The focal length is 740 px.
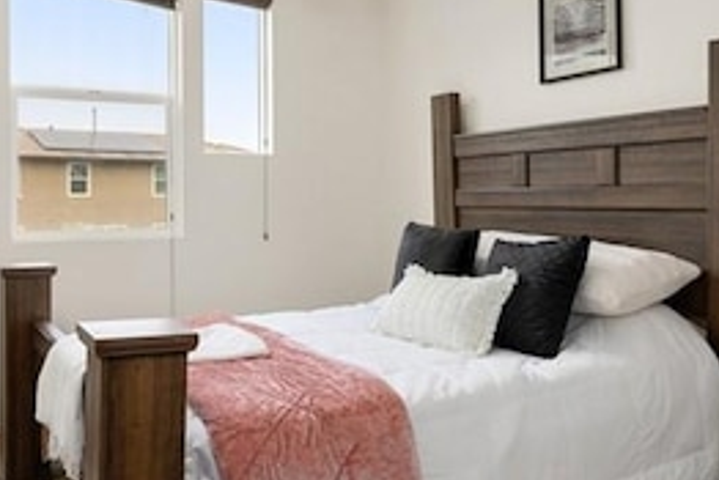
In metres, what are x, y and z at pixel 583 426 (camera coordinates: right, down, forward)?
(0.67, 0.56, 2.34)

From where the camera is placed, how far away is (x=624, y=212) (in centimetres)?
321

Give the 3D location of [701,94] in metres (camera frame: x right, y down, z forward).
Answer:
(1.34, -0.58, 3.04)

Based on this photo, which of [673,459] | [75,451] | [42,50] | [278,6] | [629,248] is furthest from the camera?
[278,6]

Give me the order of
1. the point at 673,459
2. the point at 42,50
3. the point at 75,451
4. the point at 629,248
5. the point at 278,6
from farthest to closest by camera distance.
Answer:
the point at 278,6 > the point at 42,50 > the point at 629,248 > the point at 673,459 > the point at 75,451

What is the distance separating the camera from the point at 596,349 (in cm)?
261

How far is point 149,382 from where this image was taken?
145 centimetres

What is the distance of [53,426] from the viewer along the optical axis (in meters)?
2.33

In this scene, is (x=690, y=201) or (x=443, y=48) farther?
(x=443, y=48)

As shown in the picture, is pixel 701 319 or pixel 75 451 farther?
pixel 701 319

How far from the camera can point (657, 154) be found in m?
3.08

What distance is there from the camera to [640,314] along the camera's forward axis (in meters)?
2.80

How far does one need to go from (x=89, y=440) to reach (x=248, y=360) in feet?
2.75

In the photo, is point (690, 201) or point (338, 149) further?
point (338, 149)

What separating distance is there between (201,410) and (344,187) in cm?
289

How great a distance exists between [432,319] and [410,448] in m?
0.82

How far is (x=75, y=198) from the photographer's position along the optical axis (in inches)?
148

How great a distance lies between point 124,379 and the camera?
4.68ft

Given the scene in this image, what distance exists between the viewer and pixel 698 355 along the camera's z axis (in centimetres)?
276

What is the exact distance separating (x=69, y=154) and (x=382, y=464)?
2631 millimetres

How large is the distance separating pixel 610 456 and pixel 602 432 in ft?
0.29

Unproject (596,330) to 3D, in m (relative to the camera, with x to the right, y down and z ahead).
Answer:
(0.83, 0.32, 2.73)

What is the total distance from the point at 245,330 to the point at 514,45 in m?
2.10
